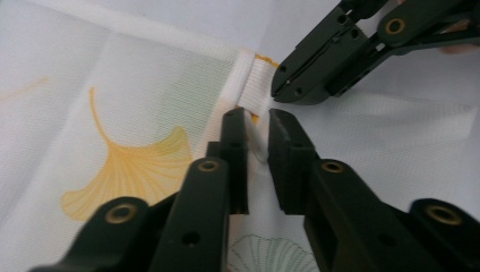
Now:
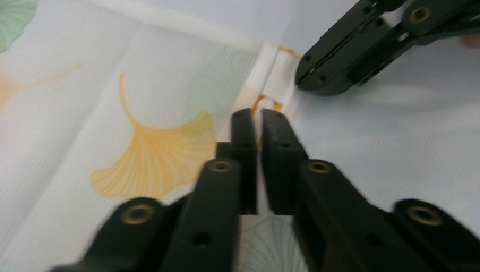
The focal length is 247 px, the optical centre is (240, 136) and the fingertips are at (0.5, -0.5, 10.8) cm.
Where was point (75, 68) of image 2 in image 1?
[40, 82]
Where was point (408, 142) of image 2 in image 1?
[387, 155]
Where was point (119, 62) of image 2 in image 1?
[88, 76]
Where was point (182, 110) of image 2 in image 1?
[156, 126]
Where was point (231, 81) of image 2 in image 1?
[206, 92]
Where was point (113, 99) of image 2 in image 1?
[84, 115]
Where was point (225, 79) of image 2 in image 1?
[200, 91]
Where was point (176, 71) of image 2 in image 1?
[148, 84]
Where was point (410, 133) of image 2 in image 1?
[390, 144]
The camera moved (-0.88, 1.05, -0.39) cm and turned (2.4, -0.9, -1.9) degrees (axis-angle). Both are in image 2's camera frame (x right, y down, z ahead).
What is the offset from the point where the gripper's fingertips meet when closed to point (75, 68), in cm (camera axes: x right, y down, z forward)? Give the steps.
Same point in image 1: (40, 82)
Lens distortion: small
With the camera's turn undone = (40, 82) rotated by (-2.4, 0.9, 1.9) degrees = (50, 87)
Parallax in x = 50 - 75 = -25 px
Pixels from centre = 50 - 240 = -190 px
Depth = (focal length * move right - pixels from centre * move ahead) / parallax = (247 * (-0.88) - (-190) * (-0.39)) / (-25) = (-217.36 - 74.1) / (-25) = -291.46 / (-25) = 11.7 cm
Right of the camera = (x - centre x) * depth / focal length = (75 - 240) * 11.7 / 247 = -7.8 cm
Down from the camera = (y - centre y) * depth / focal length = (68 - 136) * 11.7 / 247 = -3.2 cm
From the fingertips = (right, down, depth) - fingertips = (-7.8, -3.2, 11.7) - (0.5, -0.5, 10.8) = (-8.3, -2.7, 0.9) cm
Between the fingers? no
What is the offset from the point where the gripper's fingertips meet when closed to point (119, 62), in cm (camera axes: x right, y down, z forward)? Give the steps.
Same point in image 1: (88, 76)
Lens distortion: small
With the camera's turn undone = (88, 76) rotated by (-2.4, 0.9, 1.9) degrees = (97, 83)
Parallax in x = 97 - 119 = -22 px
Pixels from centre = 97 - 240 = -143 px
Depth = (focal length * move right - pixels from centre * move ahead) / parallax = (247 * (-0.88) - (-143) * (-0.39)) / (-22) = (-217.36 - 55.77) / (-22) = -273.13 / (-22) = 12.4 cm
Right of the camera = (x - centre x) * depth / focal length = (119 - 240) * 12.4 / 247 = -6.1 cm
Down from the camera = (y - centre y) * depth / focal length = (62 - 136) * 12.4 / 247 = -3.7 cm
From the fingertips = (right, down, depth) - fingertips = (-6.1, -3.7, 12.4) - (0.5, -0.5, 10.8) = (-6.6, -3.2, 1.6) cm
Between the fingers? no
